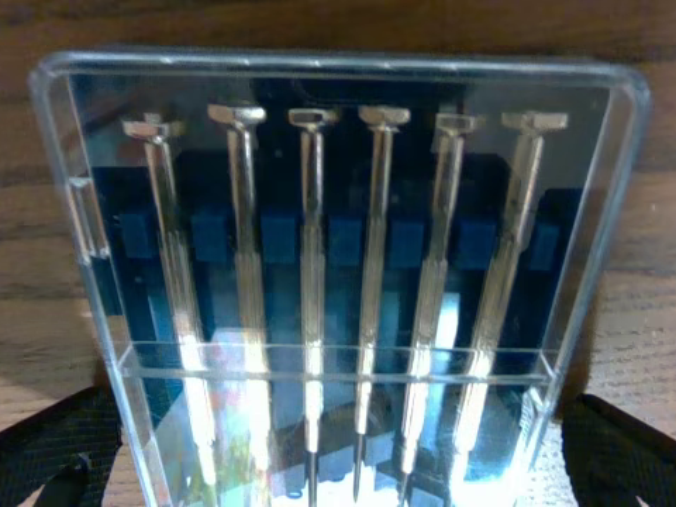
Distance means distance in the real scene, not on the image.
What is the direct line distance between the spot at pixel <349, 395> and the spot at pixel <521, 223>?

1.7 inches

Tell me the distance from the camera to the spot at pixel <349, 395>.

3.3 inches

does the spot at pixel <521, 223> sit further than 2 inches away from the lens
True or false?

True

